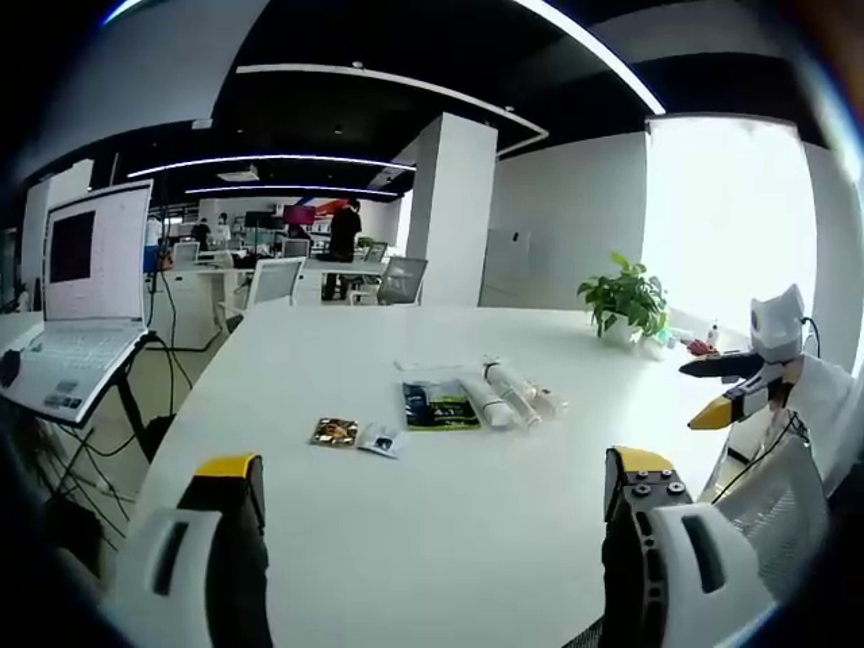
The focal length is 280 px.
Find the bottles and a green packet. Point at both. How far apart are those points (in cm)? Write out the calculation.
Bottles: at (506, 397), depth: about 48.0 cm
Green packet: at (439, 408), depth: about 47.7 cm
Gap across the image: about 12.0 cm
Depth gap = 48.0 - 47.7 = 0.3 cm
Distance = sqrt(gap across the image^2 + depth gap^2) = sqrt(12.0^2 + 0.3^2) = 12.0 cm
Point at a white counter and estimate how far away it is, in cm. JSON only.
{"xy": [446, 527], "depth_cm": 24.5}
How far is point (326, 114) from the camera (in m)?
2.820
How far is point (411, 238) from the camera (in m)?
3.373
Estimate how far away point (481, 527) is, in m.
0.247
